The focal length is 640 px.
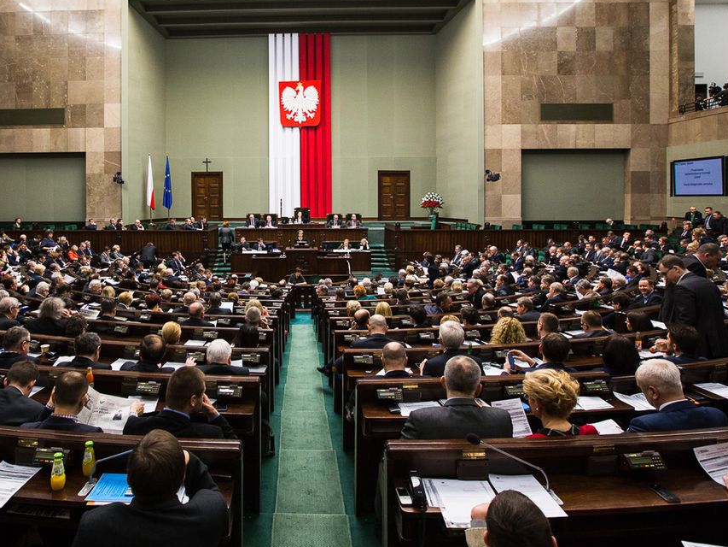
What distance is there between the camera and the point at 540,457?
3.06 metres

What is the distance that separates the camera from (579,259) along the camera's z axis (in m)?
14.5

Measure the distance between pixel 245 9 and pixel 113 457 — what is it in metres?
21.5

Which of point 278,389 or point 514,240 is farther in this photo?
point 514,240

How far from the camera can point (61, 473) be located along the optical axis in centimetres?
275

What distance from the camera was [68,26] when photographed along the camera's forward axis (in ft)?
66.2

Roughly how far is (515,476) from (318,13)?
71.4 feet

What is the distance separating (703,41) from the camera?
987 inches

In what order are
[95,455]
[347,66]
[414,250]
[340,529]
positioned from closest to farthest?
[95,455], [340,529], [414,250], [347,66]

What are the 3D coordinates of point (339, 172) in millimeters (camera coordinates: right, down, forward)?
(-979, -3915, 24696)

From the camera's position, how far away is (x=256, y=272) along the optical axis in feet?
55.2

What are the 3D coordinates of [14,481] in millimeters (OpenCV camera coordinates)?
(-1601, 953, 2803)

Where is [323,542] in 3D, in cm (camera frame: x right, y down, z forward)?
(-26, 167, 397)

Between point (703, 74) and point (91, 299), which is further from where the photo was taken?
point (703, 74)

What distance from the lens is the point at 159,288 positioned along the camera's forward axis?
35.5ft

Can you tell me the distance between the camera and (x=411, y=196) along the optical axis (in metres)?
25.0

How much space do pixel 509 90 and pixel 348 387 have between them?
17601mm

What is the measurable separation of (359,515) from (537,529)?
2.63m

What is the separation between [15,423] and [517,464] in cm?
263

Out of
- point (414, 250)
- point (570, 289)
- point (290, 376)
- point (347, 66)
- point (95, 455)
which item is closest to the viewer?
point (95, 455)

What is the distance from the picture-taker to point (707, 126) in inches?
769

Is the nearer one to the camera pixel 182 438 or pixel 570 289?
pixel 182 438

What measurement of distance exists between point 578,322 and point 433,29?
1985cm
